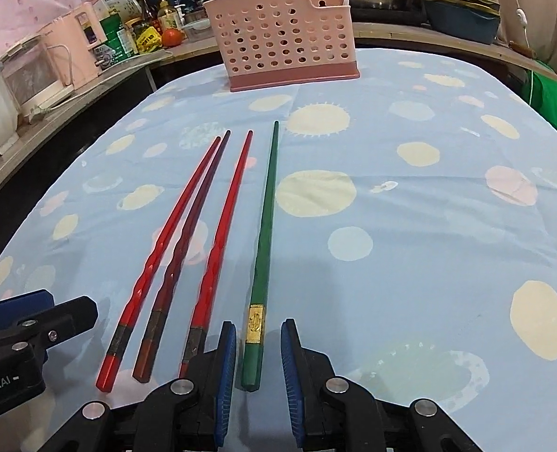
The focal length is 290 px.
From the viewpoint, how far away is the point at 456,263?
0.135m

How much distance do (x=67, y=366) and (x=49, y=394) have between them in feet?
0.079

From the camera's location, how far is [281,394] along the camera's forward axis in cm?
10.6

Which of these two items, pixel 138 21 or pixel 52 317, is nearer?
pixel 52 317

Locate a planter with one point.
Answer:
(457, 8)

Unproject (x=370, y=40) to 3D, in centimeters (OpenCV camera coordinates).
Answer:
(21.1, -42.4, 53.9)

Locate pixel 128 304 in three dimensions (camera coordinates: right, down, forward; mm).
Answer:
(-88, 44, 150)

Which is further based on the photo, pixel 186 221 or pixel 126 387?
pixel 186 221

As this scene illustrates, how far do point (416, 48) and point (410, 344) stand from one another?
678mm

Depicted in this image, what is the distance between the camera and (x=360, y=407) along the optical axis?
6.4 centimetres

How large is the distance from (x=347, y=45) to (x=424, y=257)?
318 mm

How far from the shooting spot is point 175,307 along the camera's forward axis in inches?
5.72

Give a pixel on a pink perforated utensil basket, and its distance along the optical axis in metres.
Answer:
(279, 48), 0.338 metres

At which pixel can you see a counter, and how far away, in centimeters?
(105, 70), 64.1 centimeters

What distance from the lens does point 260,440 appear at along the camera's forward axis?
0.304 feet

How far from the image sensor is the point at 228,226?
182mm

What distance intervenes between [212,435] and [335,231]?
5.04 inches

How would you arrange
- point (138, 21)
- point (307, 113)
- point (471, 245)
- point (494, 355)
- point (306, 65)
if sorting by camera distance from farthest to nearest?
point (138, 21) > point (306, 65) > point (307, 113) > point (471, 245) > point (494, 355)

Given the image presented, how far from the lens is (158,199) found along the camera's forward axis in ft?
0.732

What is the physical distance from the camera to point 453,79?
337 millimetres
